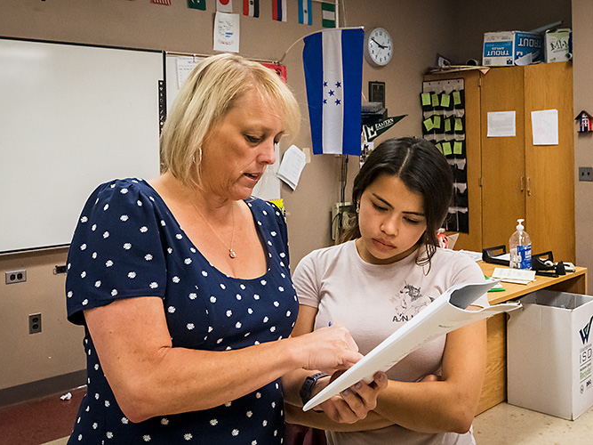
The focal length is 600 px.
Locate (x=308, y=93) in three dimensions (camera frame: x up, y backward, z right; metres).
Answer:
(1.01, -4.69, 0.09)

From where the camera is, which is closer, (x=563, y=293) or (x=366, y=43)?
(x=563, y=293)

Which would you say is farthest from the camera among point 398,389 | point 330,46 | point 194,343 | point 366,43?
point 366,43

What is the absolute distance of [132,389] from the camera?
92 cm

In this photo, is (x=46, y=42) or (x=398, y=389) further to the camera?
(x=46, y=42)

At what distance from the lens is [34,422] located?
11.0 ft

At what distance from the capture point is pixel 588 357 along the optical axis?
325 cm

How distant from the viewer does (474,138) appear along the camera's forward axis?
577 centimetres

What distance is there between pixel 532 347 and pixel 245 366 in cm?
269

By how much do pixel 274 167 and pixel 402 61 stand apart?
193cm

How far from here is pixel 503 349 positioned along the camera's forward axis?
11.1 feet

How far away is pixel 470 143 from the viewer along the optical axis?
19.1 ft

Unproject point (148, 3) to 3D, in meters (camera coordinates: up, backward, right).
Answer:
(1.48, -4.05, -1.00)

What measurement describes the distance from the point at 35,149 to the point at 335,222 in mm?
2556

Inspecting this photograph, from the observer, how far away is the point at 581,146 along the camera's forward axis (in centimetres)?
497

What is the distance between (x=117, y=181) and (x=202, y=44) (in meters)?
3.54

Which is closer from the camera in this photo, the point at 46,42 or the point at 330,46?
the point at 46,42

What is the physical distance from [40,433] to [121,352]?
8.82 ft

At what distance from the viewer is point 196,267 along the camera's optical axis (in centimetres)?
104

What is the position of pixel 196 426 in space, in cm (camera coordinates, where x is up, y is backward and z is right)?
(-36, -105, -17)

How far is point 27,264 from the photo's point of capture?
3656mm

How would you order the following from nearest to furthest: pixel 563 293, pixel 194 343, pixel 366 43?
1. pixel 194 343
2. pixel 563 293
3. pixel 366 43

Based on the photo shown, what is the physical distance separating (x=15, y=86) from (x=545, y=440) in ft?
11.4
